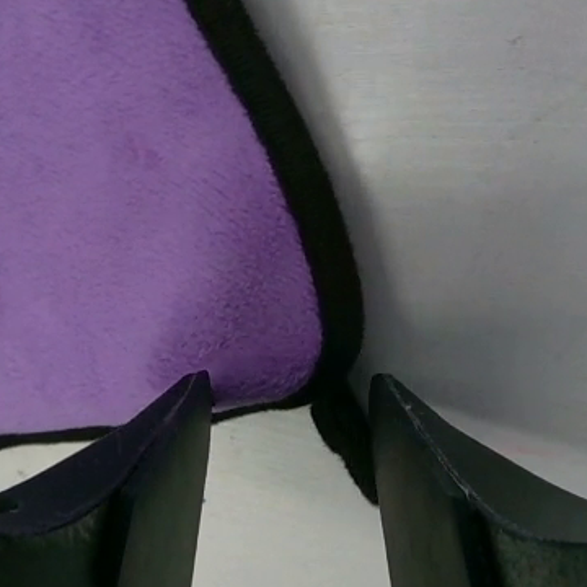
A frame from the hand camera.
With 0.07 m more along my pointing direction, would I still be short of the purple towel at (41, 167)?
No

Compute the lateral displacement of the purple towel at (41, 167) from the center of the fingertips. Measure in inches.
I'd say 2.4 in to the left.

